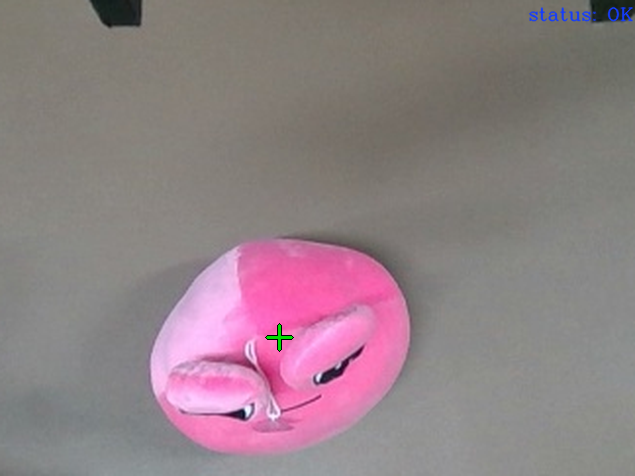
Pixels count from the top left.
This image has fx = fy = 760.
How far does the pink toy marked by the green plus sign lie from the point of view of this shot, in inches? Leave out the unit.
18.1
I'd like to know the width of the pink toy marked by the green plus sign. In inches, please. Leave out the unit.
7.0
